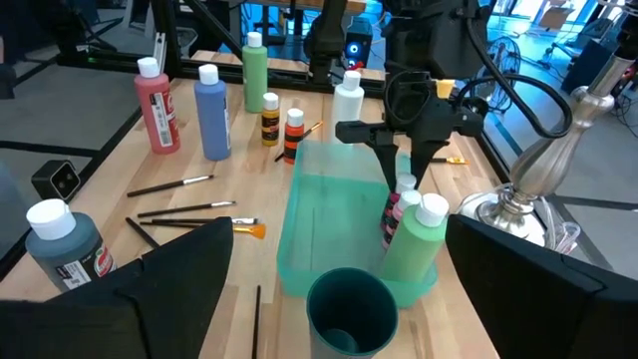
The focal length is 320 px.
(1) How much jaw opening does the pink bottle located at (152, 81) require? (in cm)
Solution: 4.7 centimetres
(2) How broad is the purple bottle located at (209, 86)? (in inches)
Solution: 1.8 inches
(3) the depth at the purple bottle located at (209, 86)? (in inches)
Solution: 19.4 inches
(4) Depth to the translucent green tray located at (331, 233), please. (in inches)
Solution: 19.0 inches
